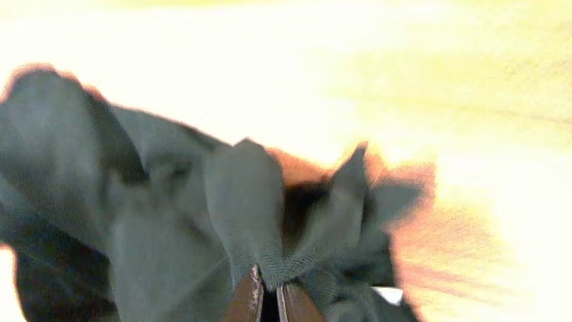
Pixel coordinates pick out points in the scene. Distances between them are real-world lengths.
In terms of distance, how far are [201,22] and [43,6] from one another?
0.733 feet

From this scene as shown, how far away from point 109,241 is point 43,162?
0.11m

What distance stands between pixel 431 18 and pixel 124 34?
32.8cm

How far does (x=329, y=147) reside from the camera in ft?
0.88

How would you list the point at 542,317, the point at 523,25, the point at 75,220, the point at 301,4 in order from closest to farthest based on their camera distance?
the point at 542,317 → the point at 523,25 → the point at 75,220 → the point at 301,4

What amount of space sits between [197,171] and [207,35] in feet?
0.49

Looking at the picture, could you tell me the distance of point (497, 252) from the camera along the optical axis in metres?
0.22

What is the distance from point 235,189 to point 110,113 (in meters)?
0.18

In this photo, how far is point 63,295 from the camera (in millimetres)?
277

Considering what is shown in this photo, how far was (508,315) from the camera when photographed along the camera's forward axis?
0.21 metres

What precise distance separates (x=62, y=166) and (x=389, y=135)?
0.955 feet

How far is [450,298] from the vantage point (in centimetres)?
21.6

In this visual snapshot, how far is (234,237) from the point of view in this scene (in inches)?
9.10

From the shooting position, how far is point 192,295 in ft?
0.77

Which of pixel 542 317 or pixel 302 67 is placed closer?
pixel 542 317

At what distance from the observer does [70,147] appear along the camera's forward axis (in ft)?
0.98

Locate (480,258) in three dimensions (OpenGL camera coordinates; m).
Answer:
(0.129, -0.065, -0.218)

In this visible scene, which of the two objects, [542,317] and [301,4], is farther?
[301,4]

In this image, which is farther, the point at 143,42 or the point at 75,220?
the point at 143,42

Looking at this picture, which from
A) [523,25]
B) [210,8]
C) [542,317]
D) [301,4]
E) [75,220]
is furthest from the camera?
[210,8]

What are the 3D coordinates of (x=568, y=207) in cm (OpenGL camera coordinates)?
(18.1, -3.0, -21.2)

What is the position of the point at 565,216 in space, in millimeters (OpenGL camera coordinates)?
(179, -36, -212)

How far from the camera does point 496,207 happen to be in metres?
0.22
